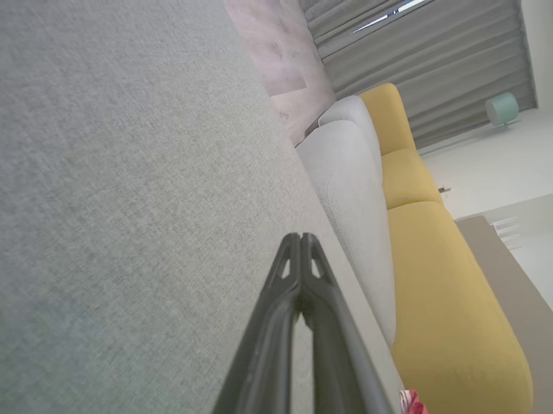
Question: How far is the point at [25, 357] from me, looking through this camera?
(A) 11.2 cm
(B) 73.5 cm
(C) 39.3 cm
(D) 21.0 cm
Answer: (A) 11.2 cm

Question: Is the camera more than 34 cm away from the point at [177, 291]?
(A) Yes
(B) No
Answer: (B) No

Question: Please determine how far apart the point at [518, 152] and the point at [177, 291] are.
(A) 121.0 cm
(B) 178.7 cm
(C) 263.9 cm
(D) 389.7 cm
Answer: (C) 263.9 cm

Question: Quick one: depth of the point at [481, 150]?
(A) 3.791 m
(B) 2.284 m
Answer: (B) 2.284 m

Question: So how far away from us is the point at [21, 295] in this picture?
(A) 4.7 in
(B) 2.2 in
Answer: (A) 4.7 in

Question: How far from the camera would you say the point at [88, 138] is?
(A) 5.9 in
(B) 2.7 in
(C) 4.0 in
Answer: (A) 5.9 in

